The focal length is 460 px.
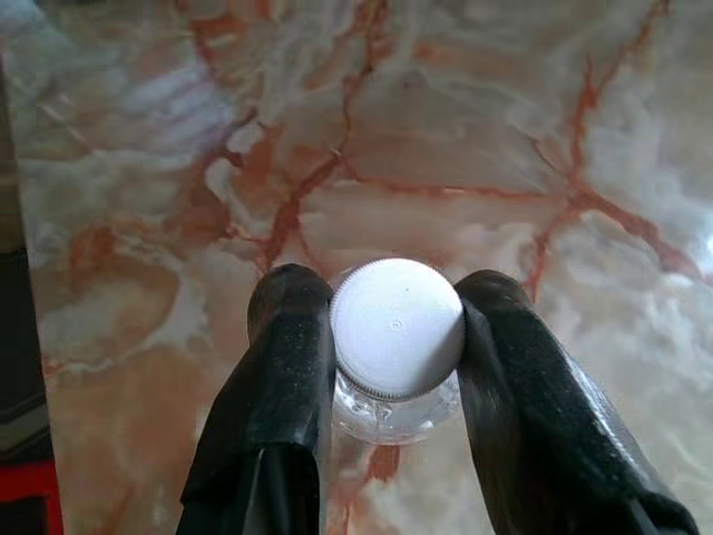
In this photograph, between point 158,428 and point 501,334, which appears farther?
point 158,428

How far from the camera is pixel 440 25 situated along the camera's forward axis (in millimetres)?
338

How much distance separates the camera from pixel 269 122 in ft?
1.054

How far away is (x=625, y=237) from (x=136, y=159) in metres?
0.323

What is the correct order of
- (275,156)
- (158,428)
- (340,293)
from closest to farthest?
(340,293) → (158,428) → (275,156)

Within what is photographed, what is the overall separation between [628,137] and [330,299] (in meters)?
0.263

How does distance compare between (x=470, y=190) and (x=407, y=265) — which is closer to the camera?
(x=407, y=265)

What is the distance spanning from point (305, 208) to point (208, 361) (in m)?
0.108

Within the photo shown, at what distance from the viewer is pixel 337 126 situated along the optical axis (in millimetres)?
310

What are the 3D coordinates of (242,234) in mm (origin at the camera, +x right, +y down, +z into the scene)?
(-74, -19, 284)

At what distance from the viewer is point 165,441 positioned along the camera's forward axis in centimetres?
23.8

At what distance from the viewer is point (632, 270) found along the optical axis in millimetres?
242

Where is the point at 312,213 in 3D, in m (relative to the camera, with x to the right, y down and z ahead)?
(-0.030, -0.032, 0.284)

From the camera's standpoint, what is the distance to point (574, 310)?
237 millimetres

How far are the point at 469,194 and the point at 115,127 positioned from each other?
270 millimetres

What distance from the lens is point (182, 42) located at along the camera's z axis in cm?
37.3

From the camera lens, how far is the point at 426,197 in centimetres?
27.8
